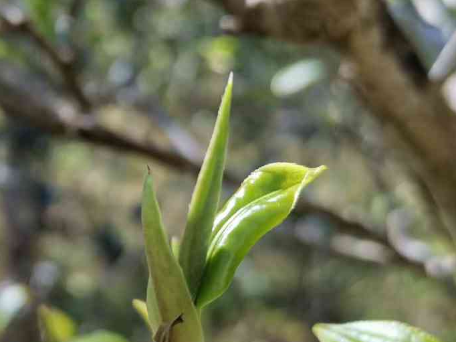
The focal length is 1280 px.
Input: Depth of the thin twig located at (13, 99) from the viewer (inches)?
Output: 16.9in
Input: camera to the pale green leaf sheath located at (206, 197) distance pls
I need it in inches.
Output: 8.0in
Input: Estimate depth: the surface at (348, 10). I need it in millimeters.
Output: 276mm
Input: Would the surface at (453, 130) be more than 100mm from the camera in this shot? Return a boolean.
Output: true
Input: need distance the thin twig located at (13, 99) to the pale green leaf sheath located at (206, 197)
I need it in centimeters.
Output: 23.1cm
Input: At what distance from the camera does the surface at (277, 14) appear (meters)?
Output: 0.282m
